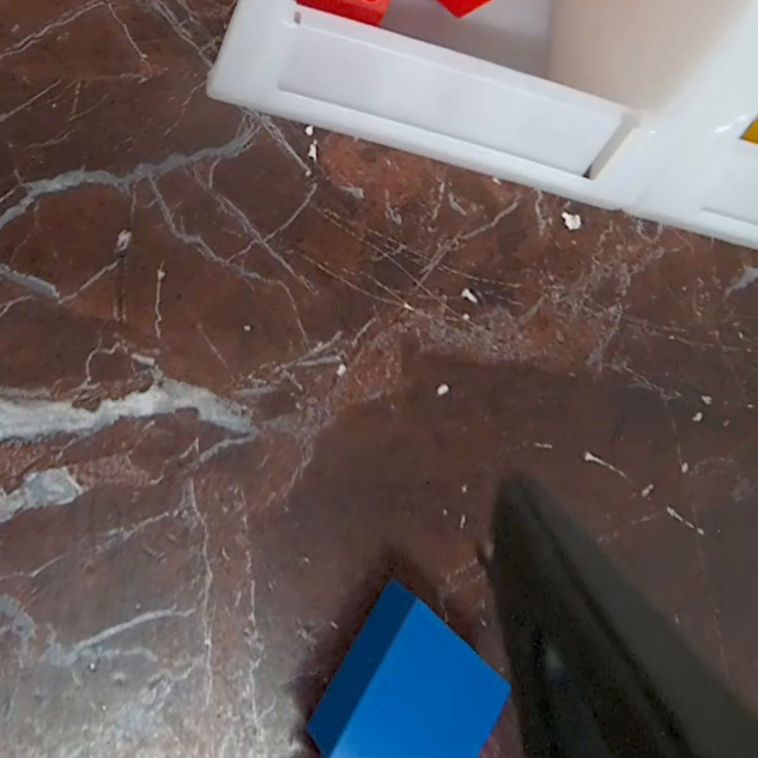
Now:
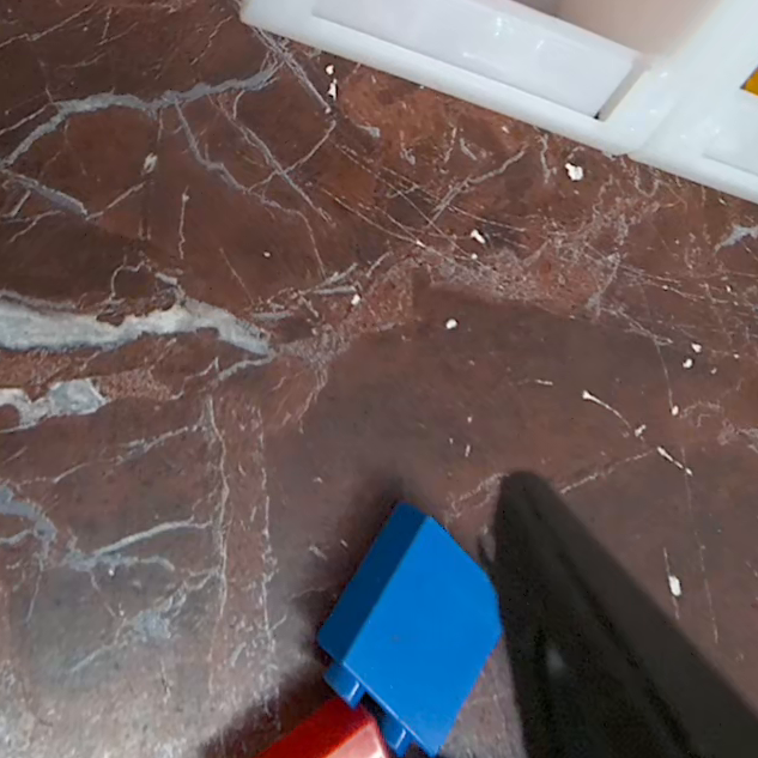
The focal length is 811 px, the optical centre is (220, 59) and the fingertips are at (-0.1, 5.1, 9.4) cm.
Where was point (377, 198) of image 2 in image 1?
[362, 262]
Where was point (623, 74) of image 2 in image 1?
[611, 132]
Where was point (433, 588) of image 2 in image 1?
[426, 670]
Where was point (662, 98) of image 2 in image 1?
[655, 154]
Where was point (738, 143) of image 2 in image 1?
[740, 193]
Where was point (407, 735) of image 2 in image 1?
out of view
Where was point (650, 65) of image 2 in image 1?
[640, 121]
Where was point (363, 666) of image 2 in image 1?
[353, 756]
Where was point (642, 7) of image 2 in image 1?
[631, 58]
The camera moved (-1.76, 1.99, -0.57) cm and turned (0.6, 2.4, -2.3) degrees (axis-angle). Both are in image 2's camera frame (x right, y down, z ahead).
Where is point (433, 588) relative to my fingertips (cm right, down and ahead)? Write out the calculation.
Same point in image 1: (426, 670)
Lens distortion: small
Corrected for the turn = (426, 670) rotated by (-0.6, -2.4, 2.3) degrees = (367, 685)
Disparity in y = 685 - 588 = 97 px
Pixels from centre = 685 - 59 = 626 px
Depth = (focal length * move down - pixels from centre * move ahead) / disparity = (811 * 1.99 - 626 * (-0.57)) / 97 = (1613.89 - (-356.82)) / 97 = 1970.71 / 97 = 20.3 cm
Right of the camera ≈ 5.3 cm
Down from the camera ≈ 12.4 cm
Offset = (right, down, depth) - fingertips = (5.3, 12.4, 20.3) - (-0.1, 5.1, 9.4) = (5.4, 7.3, 10.9) cm
Between the fingers? no
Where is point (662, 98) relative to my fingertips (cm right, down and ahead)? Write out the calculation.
Same point in image 1: (655, 154)
Lens distortion: small
Corrected for the turn = (655, 154) rotated by (-0.6, -2.4, 2.3) degrees = (609, 177)
Disparity in y = 177 - 98 = 79 px
Pixels from centre = 177 - 59 = 118 px
Depth = (focal length * move down - pixels from centre * move ahead) / disparity = (811 * 1.99 - 118 * (-0.57)) / 79 = (1613.89 - (-67.26)) / 79 = 1681.15 / 79 = 21.3 cm
Right of the camera = (x - centre x) * depth / focal length = (662 - 220) * 21.3 / 811 = 11.6 cm
Down from the camera = (y - centre y) * depth / focal length = (98 - 59) * 21.3 / 811 = 1.0 cm
Offset = (right, down, depth) - fingertips = (11.6, 1.0, 21.3) - (-0.1, 5.1, 9.4) = (11.7, -4.1, 11.9) cm
Between the fingers? no
